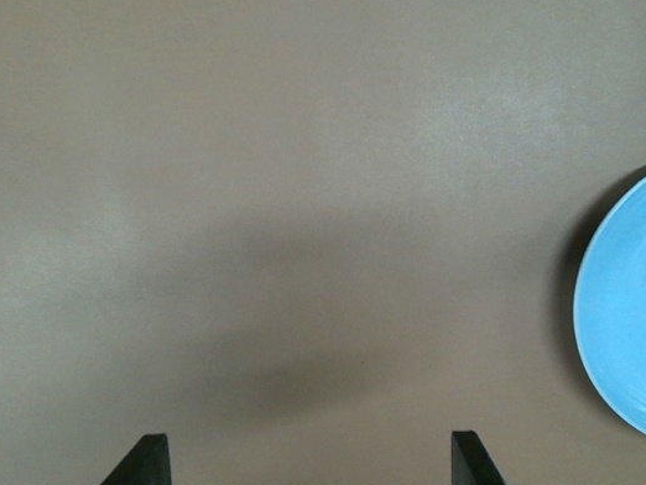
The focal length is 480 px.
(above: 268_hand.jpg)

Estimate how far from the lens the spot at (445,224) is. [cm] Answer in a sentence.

The camera sees the spot at (445,224) at a depth of 31.7 cm.

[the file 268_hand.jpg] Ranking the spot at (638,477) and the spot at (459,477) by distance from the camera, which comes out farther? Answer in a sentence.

Of the two, the spot at (638,477) and the spot at (459,477), the farther is the spot at (638,477).

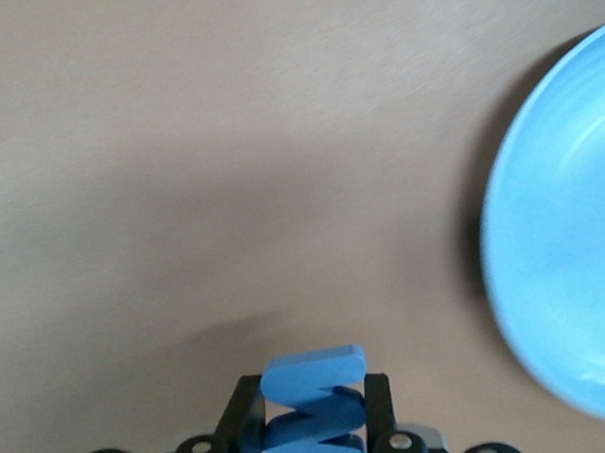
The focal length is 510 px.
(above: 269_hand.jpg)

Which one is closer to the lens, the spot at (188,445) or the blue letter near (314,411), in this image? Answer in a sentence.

Out of the spot at (188,445) and the blue letter near (314,411), closest to the camera is the spot at (188,445).

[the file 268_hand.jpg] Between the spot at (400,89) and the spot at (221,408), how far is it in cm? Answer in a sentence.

The vector from the spot at (221,408) to the spot at (400,89) has a length of 25.5 cm.

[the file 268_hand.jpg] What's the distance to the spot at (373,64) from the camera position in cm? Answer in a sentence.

The spot at (373,64) lies at roughly 31.1 cm from the camera.

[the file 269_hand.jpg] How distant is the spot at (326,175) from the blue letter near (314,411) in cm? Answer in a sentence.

A straight line from the blue letter near (314,411) to the spot at (326,175) would be 11.3 cm long.

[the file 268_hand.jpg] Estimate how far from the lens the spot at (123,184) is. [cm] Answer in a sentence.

The spot at (123,184) has a depth from the camera of 33.8 cm.

